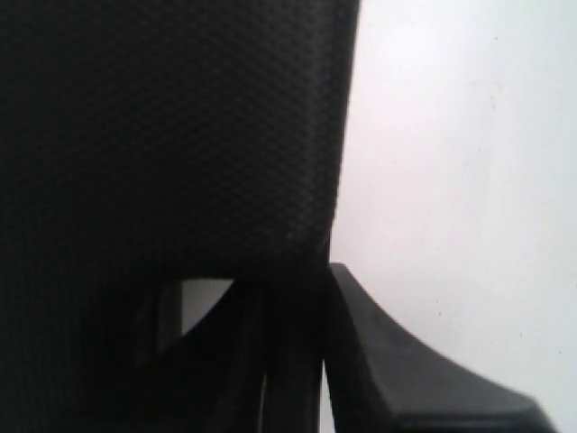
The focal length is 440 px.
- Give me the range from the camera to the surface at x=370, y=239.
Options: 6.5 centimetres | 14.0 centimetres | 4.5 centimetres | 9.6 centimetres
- 14.0 centimetres
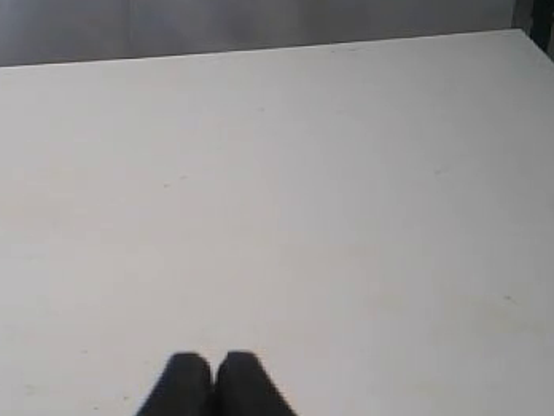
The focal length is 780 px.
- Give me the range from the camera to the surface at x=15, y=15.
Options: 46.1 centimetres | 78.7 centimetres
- 78.7 centimetres
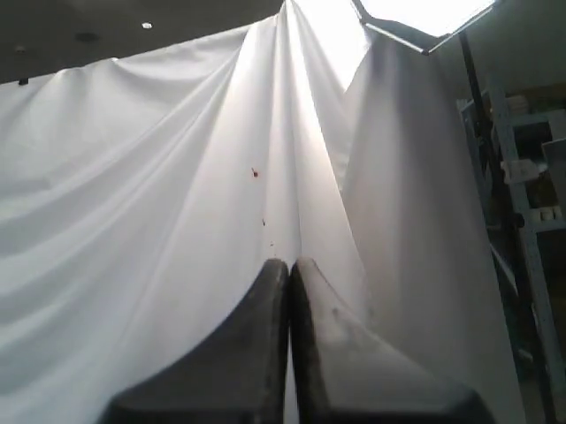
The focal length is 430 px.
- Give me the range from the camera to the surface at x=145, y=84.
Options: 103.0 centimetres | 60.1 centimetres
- 103.0 centimetres
